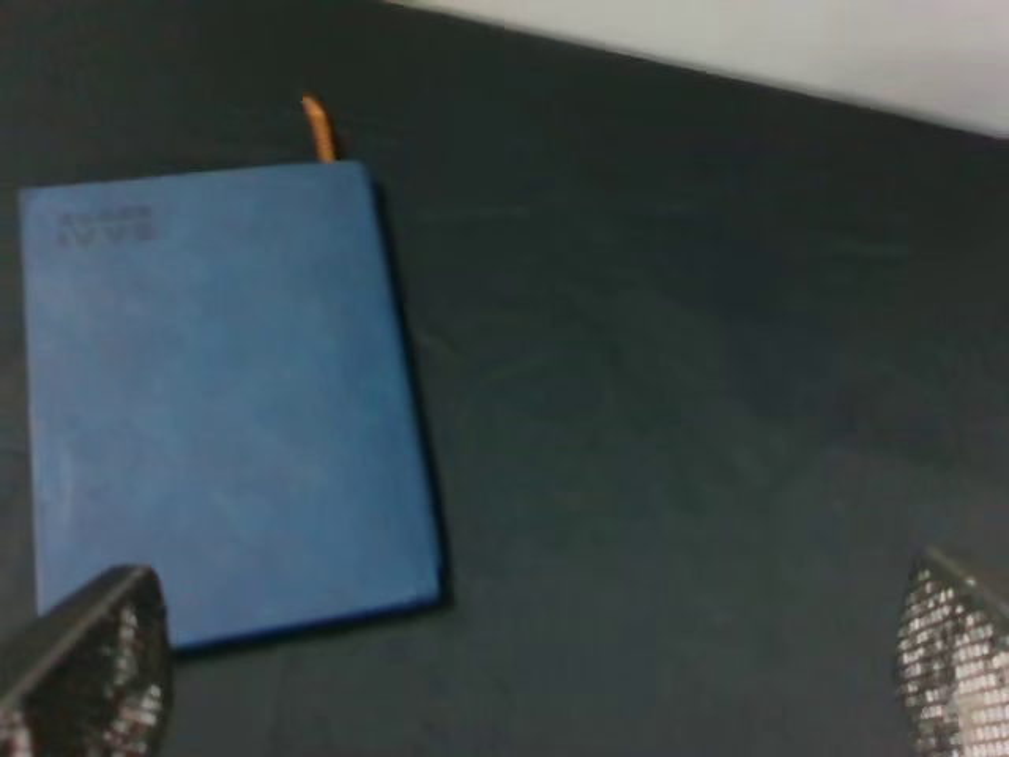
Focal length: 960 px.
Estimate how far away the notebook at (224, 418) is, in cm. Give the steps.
Actual size: about 21.9 cm
Opposite edges: (197, 172), (250, 642)
Apparent size = sqrt((250 - 197)^2 + (642 - 172)^2) = 473 px
Distance from the camera = focal length * actual size / apparent size = 960 * 21.9 / 473 = 44.4 cm
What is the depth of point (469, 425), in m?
0.447
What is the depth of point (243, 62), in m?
0.504
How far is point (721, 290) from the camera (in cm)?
49.4
